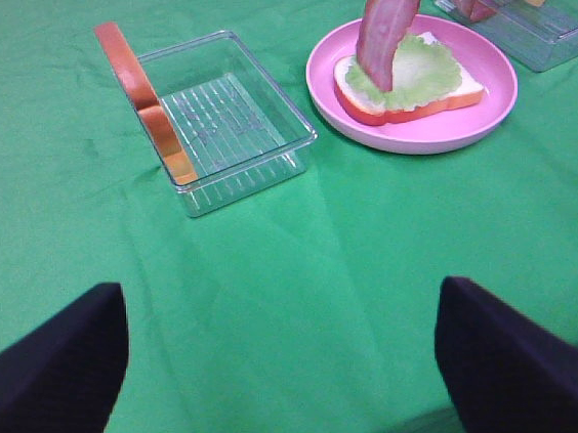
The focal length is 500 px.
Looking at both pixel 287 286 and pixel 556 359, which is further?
pixel 287 286

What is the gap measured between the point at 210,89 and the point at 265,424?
13.83 inches

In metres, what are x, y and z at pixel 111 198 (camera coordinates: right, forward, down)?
(-0.161, 0.458, -0.017)

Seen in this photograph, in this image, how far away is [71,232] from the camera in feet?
1.43

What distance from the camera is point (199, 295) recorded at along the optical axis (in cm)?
39.7

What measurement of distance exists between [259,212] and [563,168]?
281 millimetres

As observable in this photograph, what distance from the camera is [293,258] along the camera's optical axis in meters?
0.42

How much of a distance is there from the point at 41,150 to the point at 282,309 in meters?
0.29

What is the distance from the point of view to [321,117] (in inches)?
20.39

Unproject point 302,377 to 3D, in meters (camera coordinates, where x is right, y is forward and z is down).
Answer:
(0.009, 0.360, 0.111)

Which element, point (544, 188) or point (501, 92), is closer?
point (544, 188)

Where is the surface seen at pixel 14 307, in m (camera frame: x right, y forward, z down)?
(-0.211, 0.394, 0.070)

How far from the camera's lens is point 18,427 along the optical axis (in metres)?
0.07

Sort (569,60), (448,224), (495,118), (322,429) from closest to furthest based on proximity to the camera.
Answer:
(322,429) < (448,224) < (495,118) < (569,60)

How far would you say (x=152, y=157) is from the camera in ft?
1.60

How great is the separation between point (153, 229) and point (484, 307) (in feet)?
1.21

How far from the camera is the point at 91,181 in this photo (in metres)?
0.47

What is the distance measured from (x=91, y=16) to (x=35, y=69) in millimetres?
117

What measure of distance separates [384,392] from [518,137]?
0.950ft

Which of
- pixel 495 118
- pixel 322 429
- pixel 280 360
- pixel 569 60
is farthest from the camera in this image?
pixel 569 60

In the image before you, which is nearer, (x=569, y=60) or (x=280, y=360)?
(x=280, y=360)

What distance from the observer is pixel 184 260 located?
0.42 metres

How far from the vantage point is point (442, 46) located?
0.52m
